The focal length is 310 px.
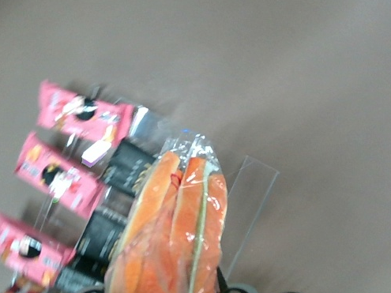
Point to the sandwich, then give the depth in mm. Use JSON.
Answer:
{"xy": [172, 250], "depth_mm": 109}

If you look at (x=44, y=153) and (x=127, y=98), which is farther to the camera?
(x=127, y=98)

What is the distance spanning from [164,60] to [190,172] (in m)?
0.32

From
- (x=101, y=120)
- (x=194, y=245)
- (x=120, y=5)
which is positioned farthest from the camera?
(x=120, y=5)

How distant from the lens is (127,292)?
101 mm

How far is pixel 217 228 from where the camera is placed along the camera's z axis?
12.3 cm

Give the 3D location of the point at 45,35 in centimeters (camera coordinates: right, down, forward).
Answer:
(-21.2, -15.7, 43.3)

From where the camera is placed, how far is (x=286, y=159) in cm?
44.2

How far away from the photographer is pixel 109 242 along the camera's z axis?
1.063ft

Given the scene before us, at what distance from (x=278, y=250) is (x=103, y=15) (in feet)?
1.39

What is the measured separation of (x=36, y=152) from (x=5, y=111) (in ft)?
0.38

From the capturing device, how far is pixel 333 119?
17.29 inches

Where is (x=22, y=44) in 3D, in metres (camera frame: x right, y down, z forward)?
(-0.246, -0.145, 0.433)

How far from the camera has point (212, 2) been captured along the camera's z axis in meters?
0.43

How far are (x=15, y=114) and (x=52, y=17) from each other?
147 millimetres

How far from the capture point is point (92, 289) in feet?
0.37

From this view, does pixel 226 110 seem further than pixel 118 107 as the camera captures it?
Yes

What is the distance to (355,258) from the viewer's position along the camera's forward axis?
1.477 ft
